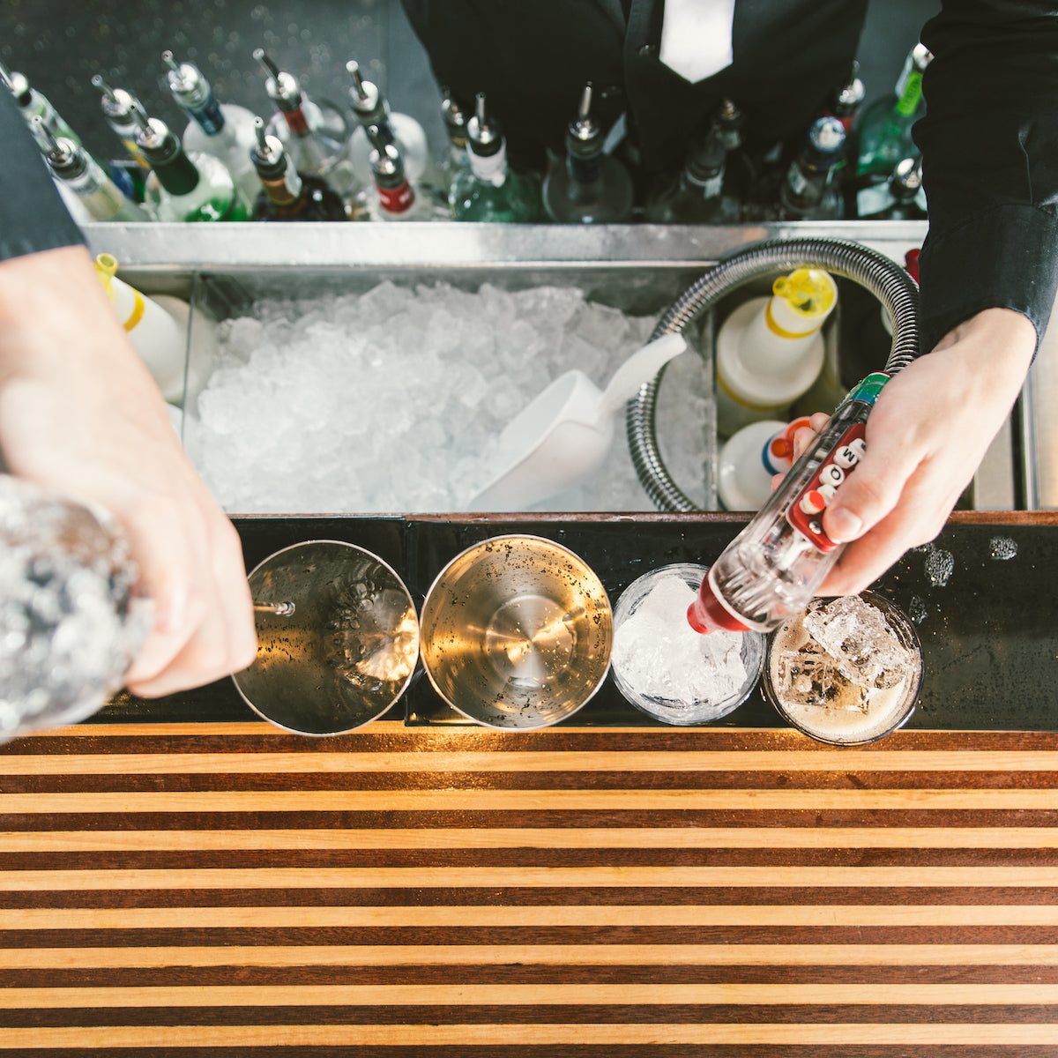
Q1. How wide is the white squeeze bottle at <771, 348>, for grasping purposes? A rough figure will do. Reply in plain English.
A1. Measured across, the white squeeze bottle at <771, 348> comes to 7 cm.

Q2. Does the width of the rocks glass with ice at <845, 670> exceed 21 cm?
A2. No

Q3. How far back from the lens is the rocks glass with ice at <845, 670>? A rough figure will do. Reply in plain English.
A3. In camera coordinates, the rocks glass with ice at <845, 670> has a depth of 41 cm.

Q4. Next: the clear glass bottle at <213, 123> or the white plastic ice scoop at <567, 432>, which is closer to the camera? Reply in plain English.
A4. Looking at the clear glass bottle at <213, 123> and the white plastic ice scoop at <567, 432>, what sits nearer the lens is the white plastic ice scoop.

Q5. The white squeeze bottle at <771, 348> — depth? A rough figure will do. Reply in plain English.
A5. From the viewpoint of this photo, the white squeeze bottle at <771, 348> is 52 cm away.

